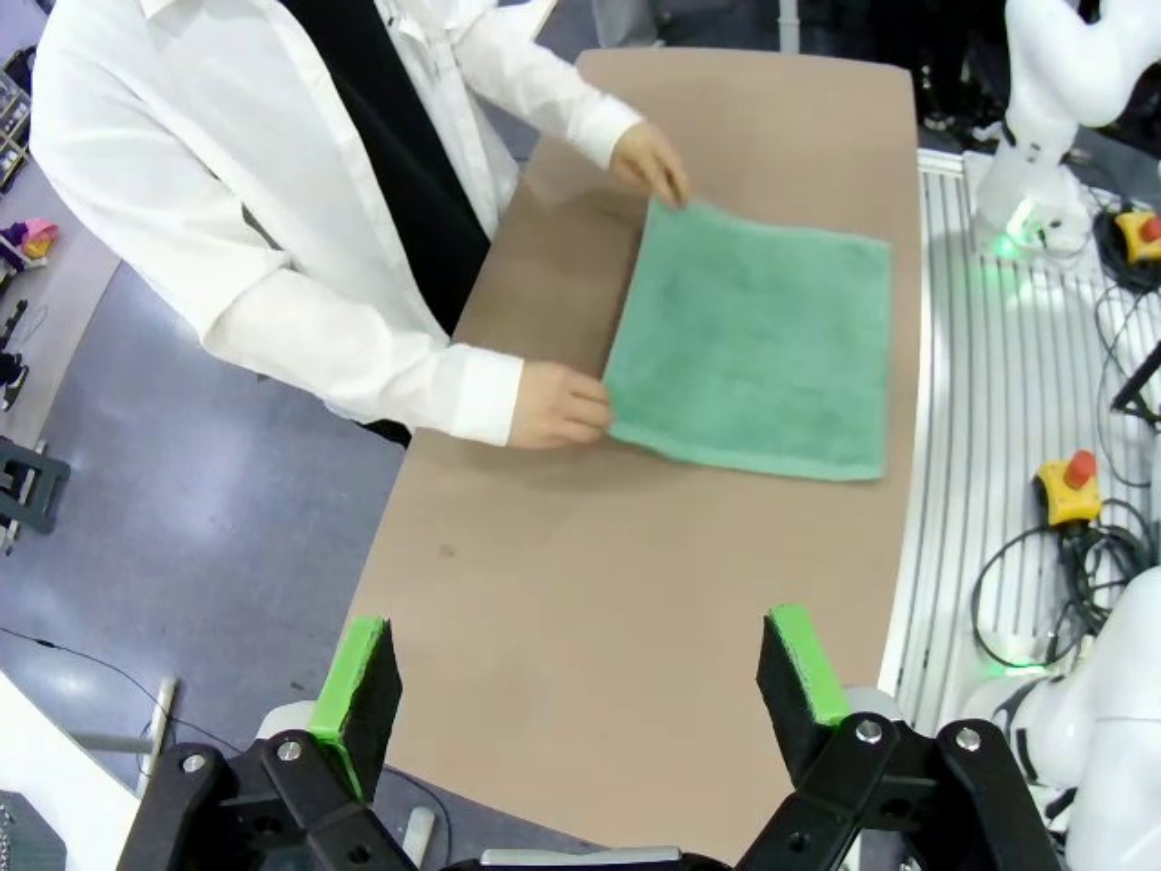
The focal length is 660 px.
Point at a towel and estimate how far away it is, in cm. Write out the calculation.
Pixel: (753, 338)
Opposite edges: (619, 323), (885, 361)
Size in pixels = sqrt((885 - 619)^2 + (361 - 323)^2) = 269 px
Actual size ≈ 33.1 cm
Depth = focal length * actual size / size in pixels = 660 * 33.1 / 269 = 81.2 cm
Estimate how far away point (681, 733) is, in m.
0.615
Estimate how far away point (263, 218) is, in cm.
55.8
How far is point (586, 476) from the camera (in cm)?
75.0
